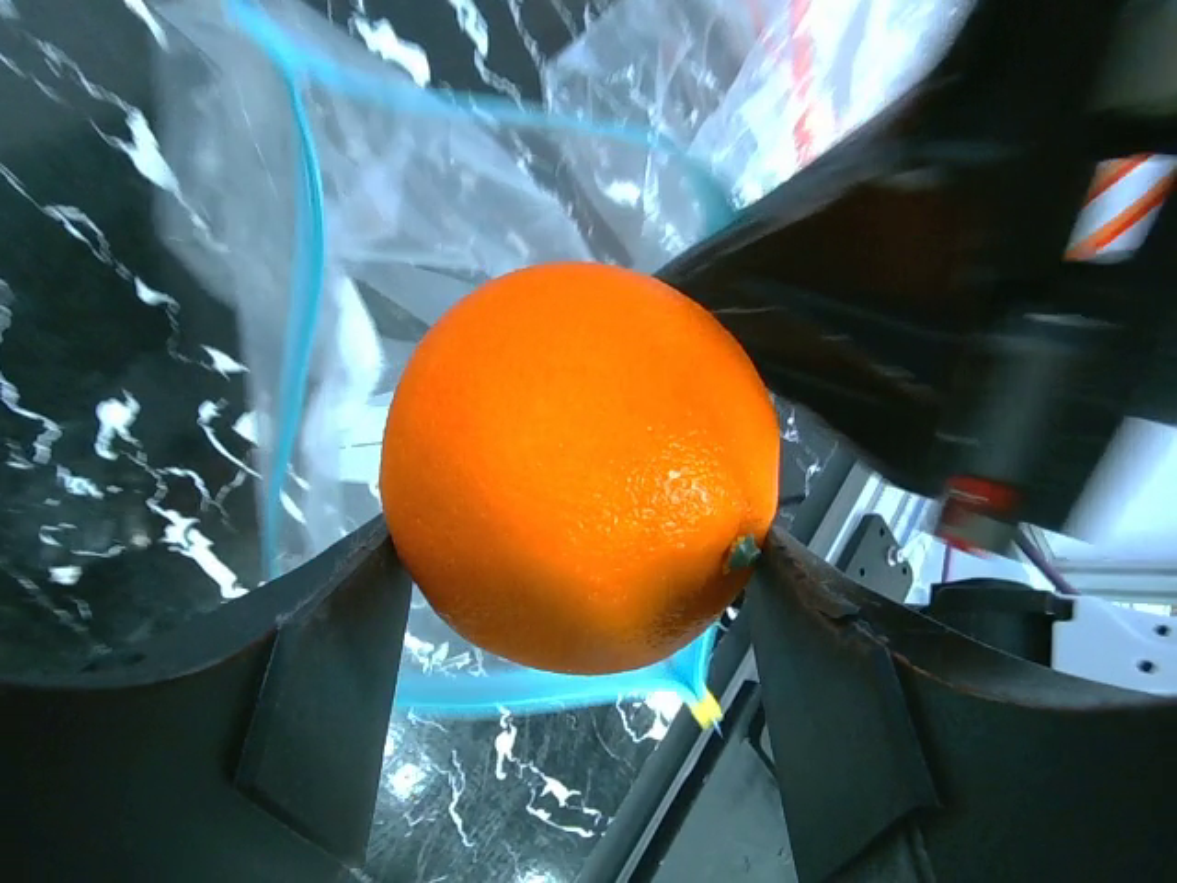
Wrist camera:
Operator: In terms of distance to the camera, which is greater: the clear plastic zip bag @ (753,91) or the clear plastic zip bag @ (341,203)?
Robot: the clear plastic zip bag @ (753,91)
